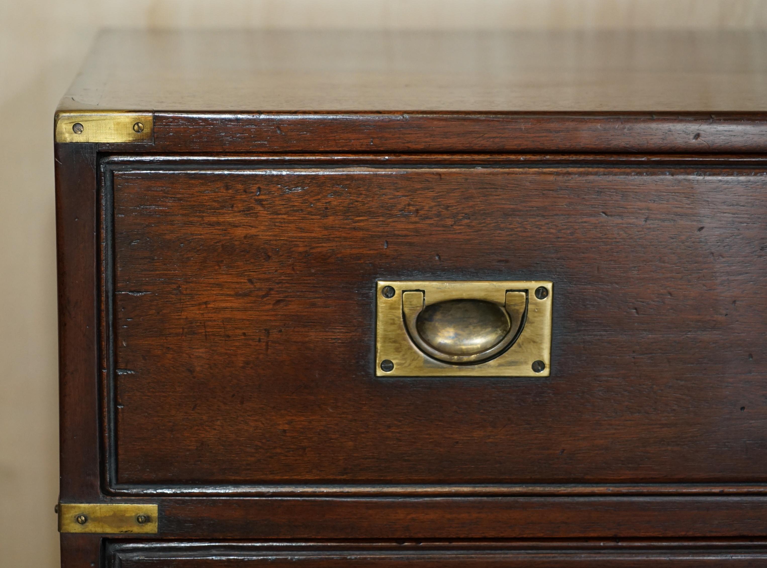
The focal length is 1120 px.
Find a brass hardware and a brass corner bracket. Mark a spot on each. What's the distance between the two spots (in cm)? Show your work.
Brass hardware: pixel (463, 329), depth: about 57.2 cm
Brass corner bracket: pixel (107, 518), depth: about 58.5 cm
Offset in the image plane: about 21.1 cm
Depth offset = 58.5 - 57.2 = 1.3 cm
Straight-line distance = sqrt(offset in the image plane^2 + depth offset^2) = sqrt(21.1^2 + 1.3^2) = 21.1 cm
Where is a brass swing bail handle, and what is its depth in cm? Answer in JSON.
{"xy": [463, 325], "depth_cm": 57.2}
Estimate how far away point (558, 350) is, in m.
0.58
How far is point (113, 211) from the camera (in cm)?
56.0
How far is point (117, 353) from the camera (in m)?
0.57
